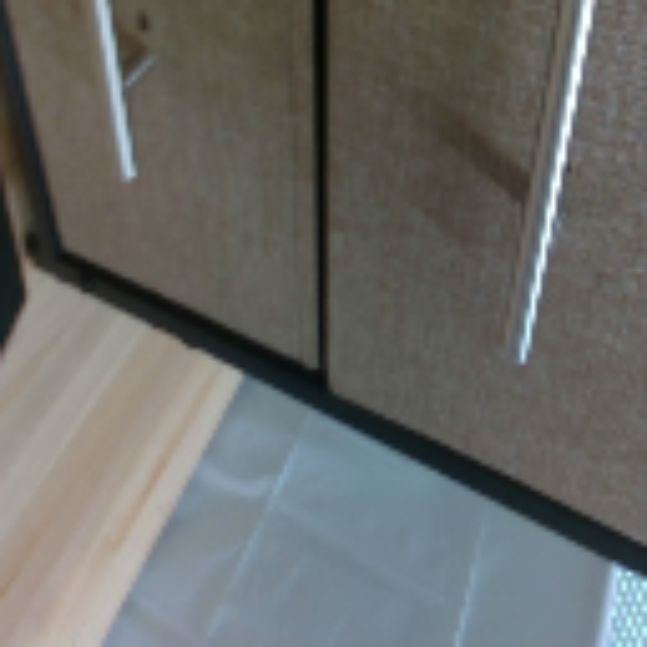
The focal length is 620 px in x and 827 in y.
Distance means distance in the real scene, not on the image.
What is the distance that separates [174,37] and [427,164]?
142 millimetres

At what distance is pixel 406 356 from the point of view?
0.334m

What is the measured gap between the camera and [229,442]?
68.2 centimetres

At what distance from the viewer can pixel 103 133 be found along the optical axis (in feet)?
1.252

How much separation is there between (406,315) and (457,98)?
92 millimetres

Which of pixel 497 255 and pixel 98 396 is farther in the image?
pixel 98 396

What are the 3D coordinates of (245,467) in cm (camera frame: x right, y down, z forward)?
(-8.4, 11.6, 66.6)

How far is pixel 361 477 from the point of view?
2.118 feet

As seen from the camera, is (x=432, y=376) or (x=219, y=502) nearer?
(x=432, y=376)

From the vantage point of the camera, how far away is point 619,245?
255mm

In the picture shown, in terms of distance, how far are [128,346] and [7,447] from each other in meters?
0.129

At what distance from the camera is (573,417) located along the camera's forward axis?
302mm

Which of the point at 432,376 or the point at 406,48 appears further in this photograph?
the point at 432,376

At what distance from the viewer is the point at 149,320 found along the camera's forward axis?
435 millimetres

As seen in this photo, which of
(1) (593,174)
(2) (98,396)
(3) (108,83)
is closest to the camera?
(1) (593,174)

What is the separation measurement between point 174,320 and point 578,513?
0.862 ft

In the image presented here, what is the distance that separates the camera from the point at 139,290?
429mm

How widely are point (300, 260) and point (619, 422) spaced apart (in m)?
0.170

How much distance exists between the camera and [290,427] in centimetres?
68.4

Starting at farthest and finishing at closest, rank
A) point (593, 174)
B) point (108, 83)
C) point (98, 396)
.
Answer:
point (98, 396)
point (108, 83)
point (593, 174)

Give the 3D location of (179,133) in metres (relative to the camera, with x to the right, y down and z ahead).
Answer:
(-0.081, -0.079, 0.350)

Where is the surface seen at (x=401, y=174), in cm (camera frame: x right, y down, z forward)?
(3.6, -5.1, 28.9)

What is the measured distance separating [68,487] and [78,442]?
3.1 centimetres
